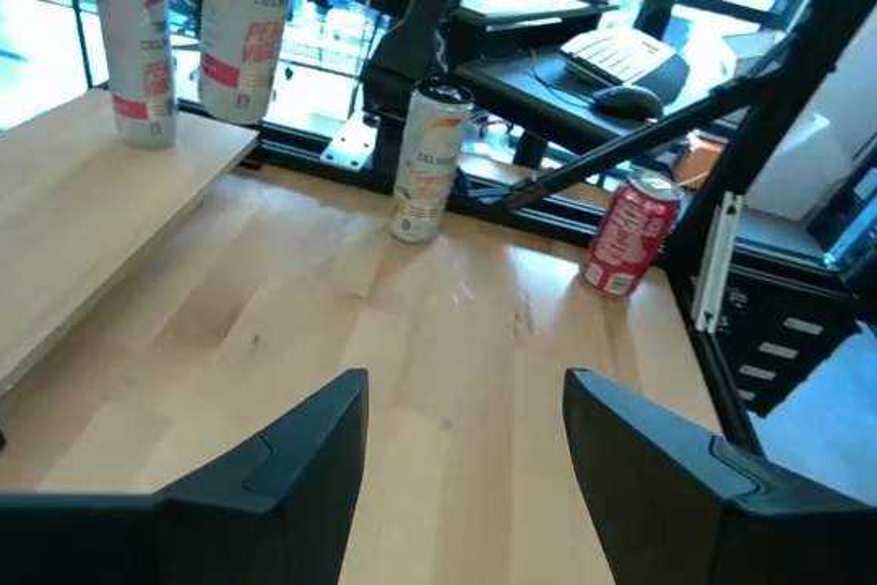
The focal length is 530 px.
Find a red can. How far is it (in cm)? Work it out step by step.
Position in the image: (635, 225)
Edge pixels: (602, 291), (660, 174)
Size in the image = sqrt((660 - 602)^2 + (291 - 174)^2) = 131 px
True size: about 12.8 cm
Depth = focal length * true size / size in the image = 530 * 12.8 / 131 = 51.8 cm
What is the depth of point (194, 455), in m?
0.334
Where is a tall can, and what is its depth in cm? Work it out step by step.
Position in the image: (440, 99)
Edge pixels: (408, 240), (447, 79)
Size in the image = sqrt((447 - 408)^2 + (240 - 79)^2) = 166 px
True size: about 16.1 cm
Depth = focal length * true size / size in the image = 530 * 16.1 / 166 = 51.4 cm
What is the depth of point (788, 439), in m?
1.594
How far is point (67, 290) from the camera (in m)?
0.358
